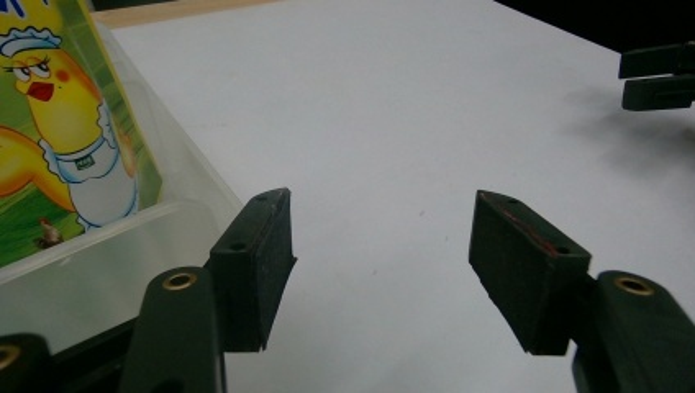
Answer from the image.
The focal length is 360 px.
> Depth estimate for the spot at pixel <676, 51>, please.
A) 32 centimetres
B) 20 centimetres
C) 13 centimetres
A)
> Next: the spot at pixel <508, 357> or the spot at pixel <241, 323>, which is closer to the camera?
A) the spot at pixel <241, 323>
B) the spot at pixel <508, 357>
A)
> Can you tell if the spot at pixel <458, 256> is closer to the camera than the spot at pixel <240, 344>?
A) No
B) Yes
A)
> Which is further into the scene, the spot at pixel <525, 190> or the spot at pixel <479, 292>?
A) the spot at pixel <525, 190>
B) the spot at pixel <479, 292>
A)
